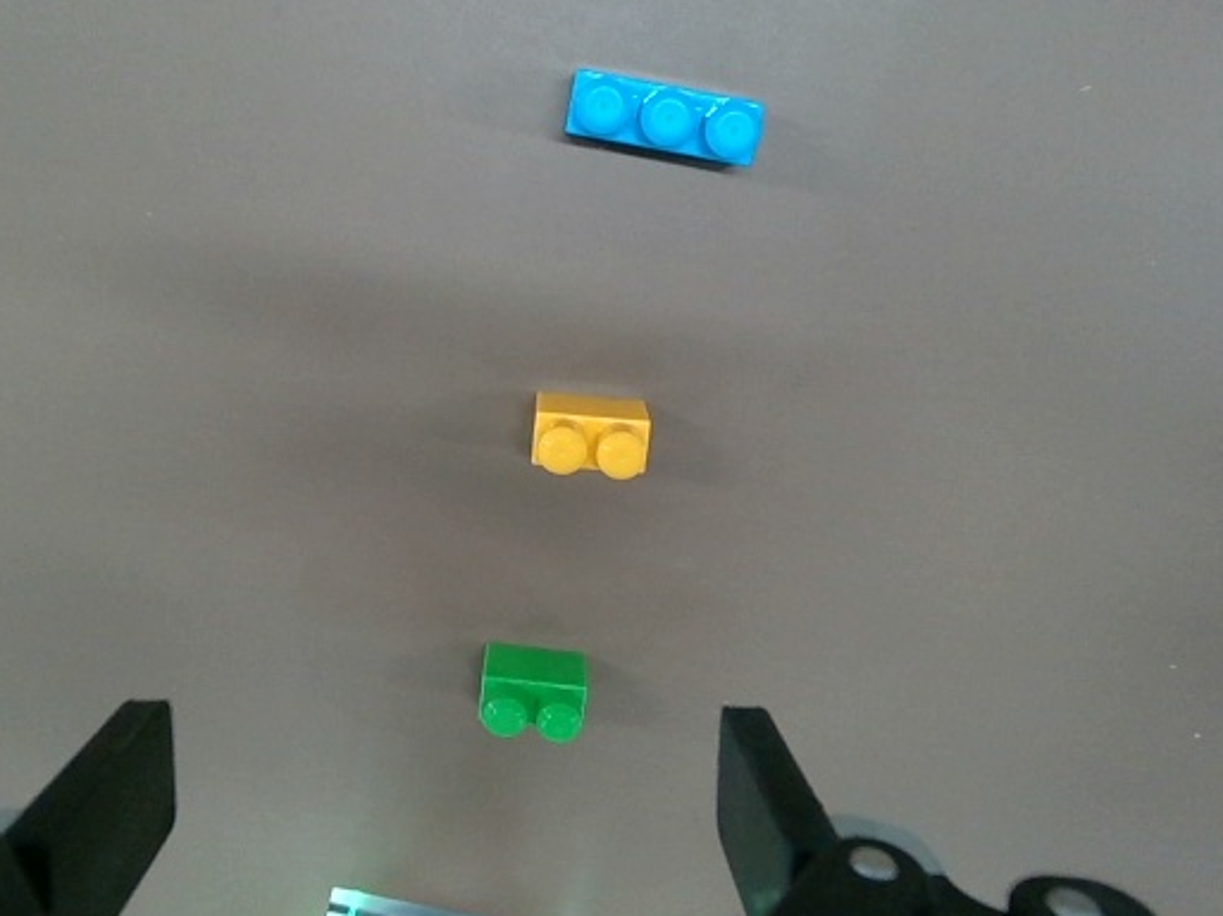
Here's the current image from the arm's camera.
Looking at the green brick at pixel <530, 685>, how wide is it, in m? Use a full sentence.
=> The green brick at pixel <530, 685> measures 0.061 m across.
